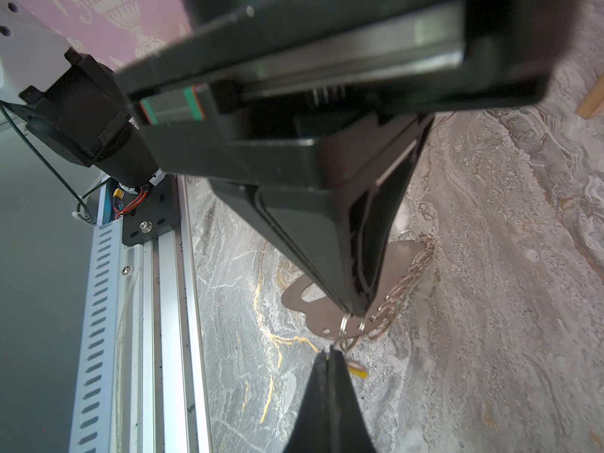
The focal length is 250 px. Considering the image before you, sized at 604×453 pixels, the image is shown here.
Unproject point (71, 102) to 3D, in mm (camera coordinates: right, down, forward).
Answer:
(-211, -107, 257)

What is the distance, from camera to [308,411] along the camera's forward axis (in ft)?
0.222

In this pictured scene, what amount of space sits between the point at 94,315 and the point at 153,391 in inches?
4.65

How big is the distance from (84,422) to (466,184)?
16.63 inches

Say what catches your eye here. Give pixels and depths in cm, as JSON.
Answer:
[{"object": "keys", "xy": [357, 370], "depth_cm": 20.4}]

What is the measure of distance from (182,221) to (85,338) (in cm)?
14.7

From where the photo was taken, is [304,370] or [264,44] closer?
[264,44]

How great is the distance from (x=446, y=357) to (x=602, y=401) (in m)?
0.099

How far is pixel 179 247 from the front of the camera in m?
0.319

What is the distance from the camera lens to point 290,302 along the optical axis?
0.250 metres

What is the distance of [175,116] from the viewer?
0.208ft

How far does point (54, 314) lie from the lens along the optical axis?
1.067 ft

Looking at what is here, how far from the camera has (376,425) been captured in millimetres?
190

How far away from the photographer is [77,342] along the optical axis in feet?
0.983

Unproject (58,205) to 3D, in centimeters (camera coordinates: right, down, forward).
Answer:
(-35.2, -2.9, 41.2)

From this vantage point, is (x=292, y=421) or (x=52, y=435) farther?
(x=52, y=435)

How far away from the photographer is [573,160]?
22.3 centimetres
